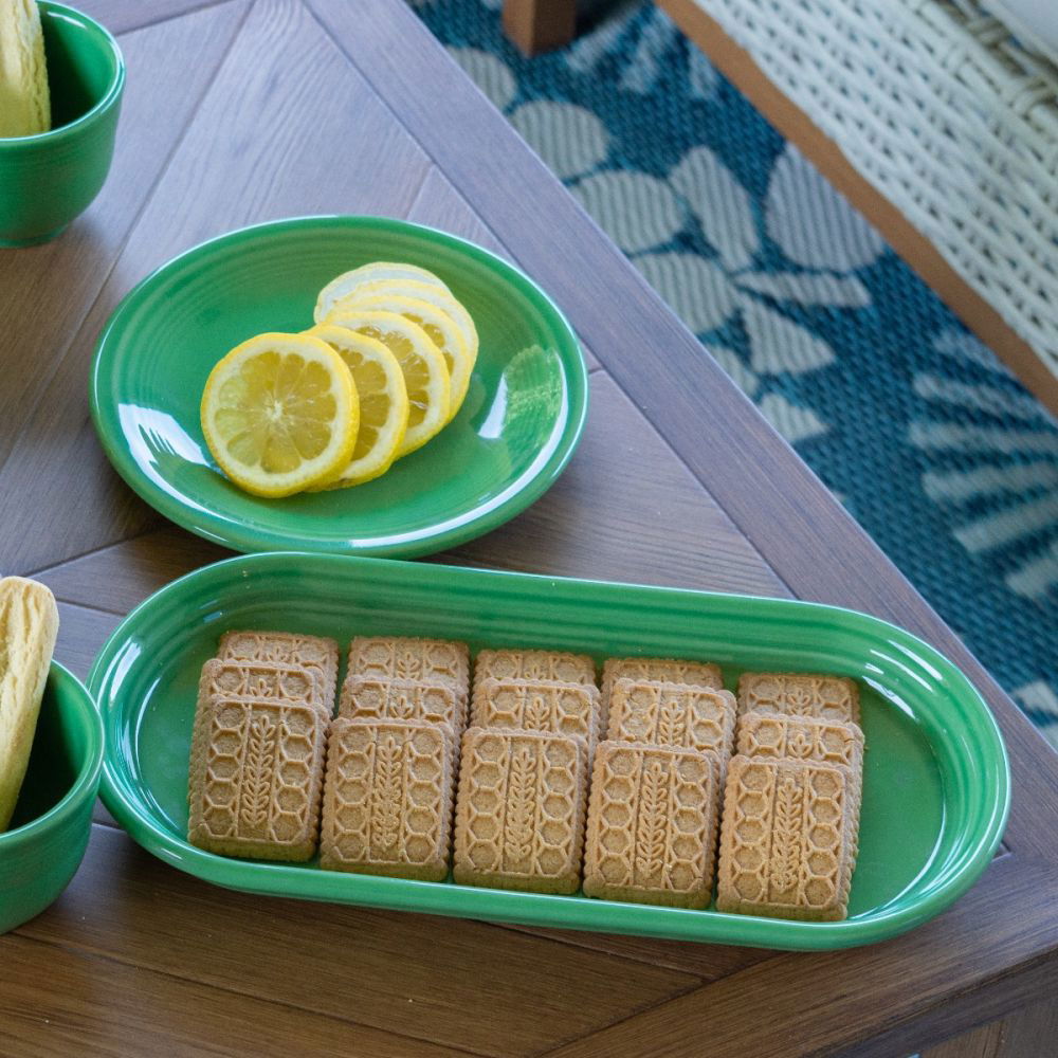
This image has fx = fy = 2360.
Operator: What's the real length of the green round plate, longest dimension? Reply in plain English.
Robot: Around 0.182 metres, longest side.
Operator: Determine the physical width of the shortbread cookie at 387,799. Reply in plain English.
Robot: Probably around 0.040 metres.
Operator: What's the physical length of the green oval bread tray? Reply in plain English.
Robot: I make the green oval bread tray about 0.305 metres.
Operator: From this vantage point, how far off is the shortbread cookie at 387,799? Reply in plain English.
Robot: About 0.741 metres.
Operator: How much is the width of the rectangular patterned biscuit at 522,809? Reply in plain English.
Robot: My estimate is 0.040 metres.
